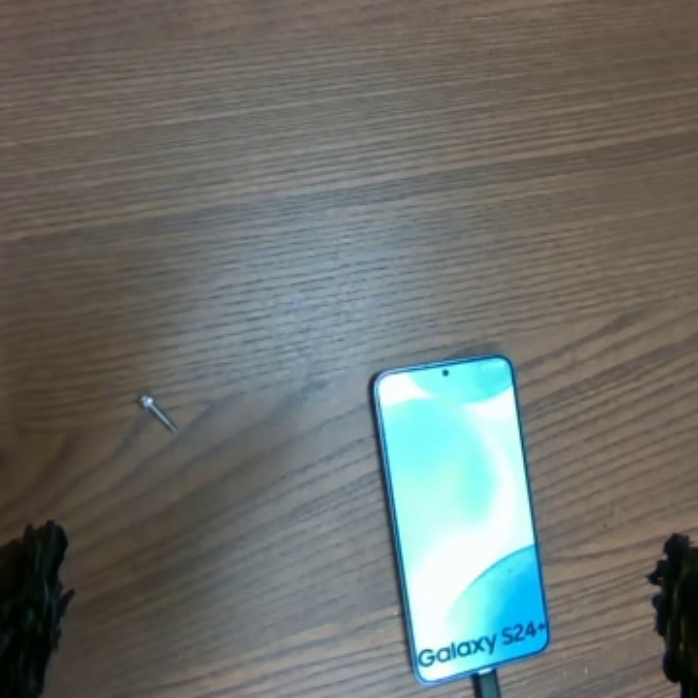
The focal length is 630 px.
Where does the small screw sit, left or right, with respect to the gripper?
Left
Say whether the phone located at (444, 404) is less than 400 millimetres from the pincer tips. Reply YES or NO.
YES
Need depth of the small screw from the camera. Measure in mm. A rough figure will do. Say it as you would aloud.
Two hundred ninety millimetres
